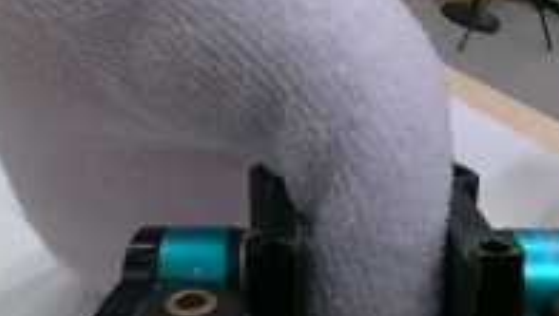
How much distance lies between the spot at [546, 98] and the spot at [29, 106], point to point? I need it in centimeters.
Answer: approx. 229.7 centimeters
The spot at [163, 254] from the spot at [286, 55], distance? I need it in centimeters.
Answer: approx. 3.1 centimeters
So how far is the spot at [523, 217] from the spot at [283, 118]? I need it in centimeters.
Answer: approx. 32.6 centimeters
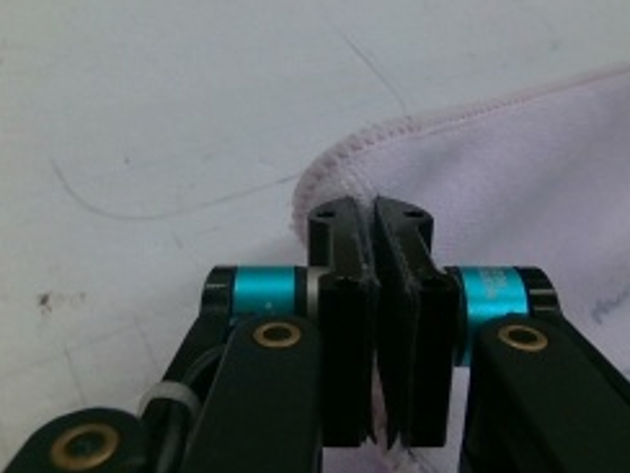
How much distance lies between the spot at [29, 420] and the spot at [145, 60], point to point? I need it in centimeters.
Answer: approx. 15.0 centimeters
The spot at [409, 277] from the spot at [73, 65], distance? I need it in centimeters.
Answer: approx. 19.0 centimeters
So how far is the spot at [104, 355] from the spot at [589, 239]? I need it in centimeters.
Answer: approx. 16.3 centimeters
